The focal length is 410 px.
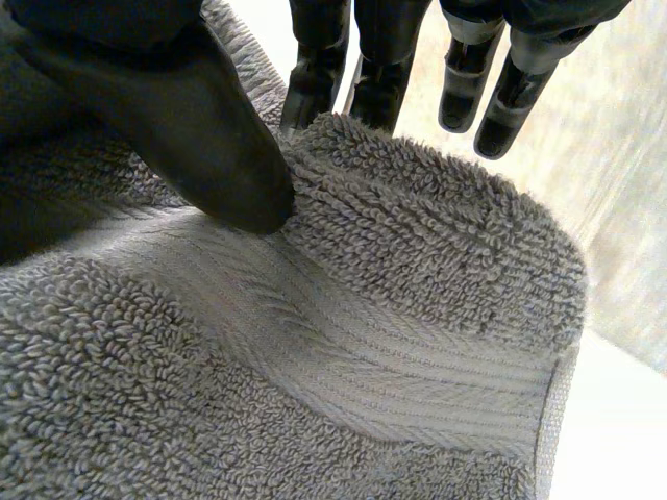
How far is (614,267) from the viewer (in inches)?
20.35

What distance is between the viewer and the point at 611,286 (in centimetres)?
52.0

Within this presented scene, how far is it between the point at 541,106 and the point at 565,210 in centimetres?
15.7

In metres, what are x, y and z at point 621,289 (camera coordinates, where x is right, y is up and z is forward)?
(0.366, -0.053, 0.511)

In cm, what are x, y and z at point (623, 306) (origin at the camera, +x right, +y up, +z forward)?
(36.7, -7.5, 50.8)

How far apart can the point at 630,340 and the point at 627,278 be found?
0.076 meters

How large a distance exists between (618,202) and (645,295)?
0.118 meters

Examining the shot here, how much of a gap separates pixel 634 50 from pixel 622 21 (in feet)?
0.140

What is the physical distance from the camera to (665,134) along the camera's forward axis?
478 mm

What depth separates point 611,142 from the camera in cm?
52.1

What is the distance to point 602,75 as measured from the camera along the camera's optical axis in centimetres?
52.8

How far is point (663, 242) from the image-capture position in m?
0.478

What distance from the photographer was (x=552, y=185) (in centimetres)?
57.7

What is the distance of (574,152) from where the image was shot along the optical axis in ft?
1.819

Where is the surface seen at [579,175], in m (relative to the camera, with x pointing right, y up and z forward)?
(0.337, 0.096, 0.550)

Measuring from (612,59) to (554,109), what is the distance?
84mm

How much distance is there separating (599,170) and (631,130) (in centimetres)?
5.6

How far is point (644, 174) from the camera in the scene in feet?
1.619
